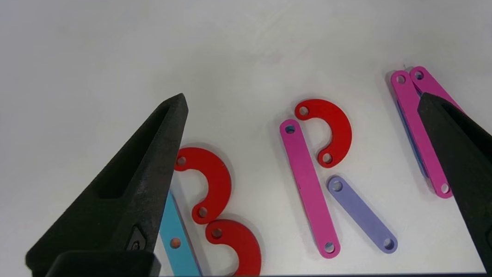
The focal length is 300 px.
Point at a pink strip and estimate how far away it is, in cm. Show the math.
Pixel: (294, 141)
Opposite edges: (287, 120), (332, 257)
Size in the image = sqrt((332 - 287)**2 + (257 - 120)**2) = 144 px
True size ~ 13.1 cm
Distance = focal length * true size / size in the image = 300 * 13.1 / 144 = 27.3 cm
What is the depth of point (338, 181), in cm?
28.3
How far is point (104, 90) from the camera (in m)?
0.289
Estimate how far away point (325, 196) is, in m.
0.285
